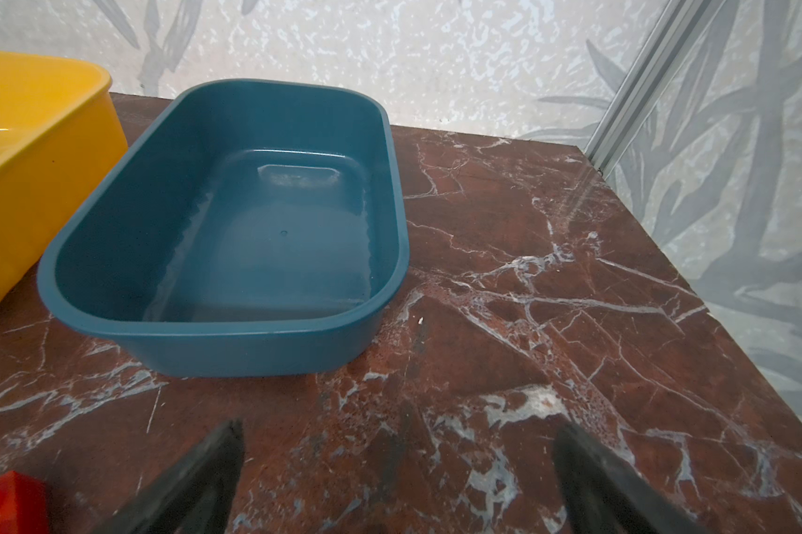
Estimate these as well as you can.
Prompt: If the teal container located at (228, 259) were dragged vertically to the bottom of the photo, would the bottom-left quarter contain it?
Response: Yes.

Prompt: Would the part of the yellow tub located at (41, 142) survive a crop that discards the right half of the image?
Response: Yes.

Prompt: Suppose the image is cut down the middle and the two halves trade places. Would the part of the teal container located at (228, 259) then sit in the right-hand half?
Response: Yes.

